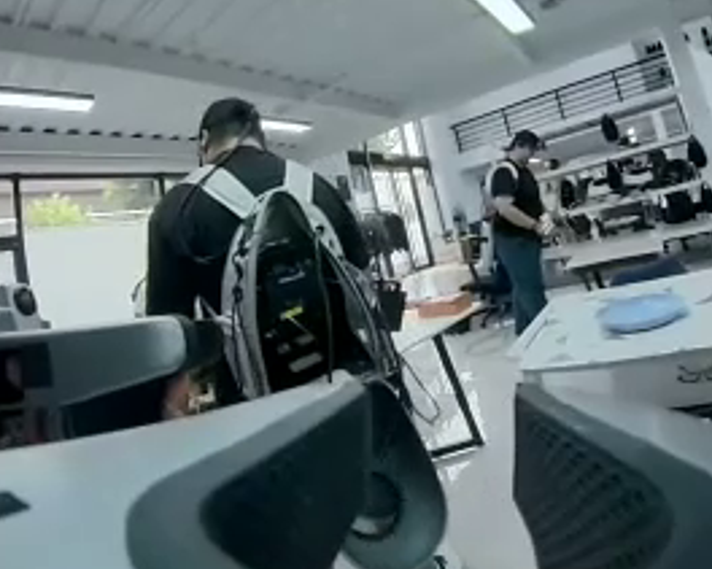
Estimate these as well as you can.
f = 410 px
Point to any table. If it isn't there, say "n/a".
(694, 324)
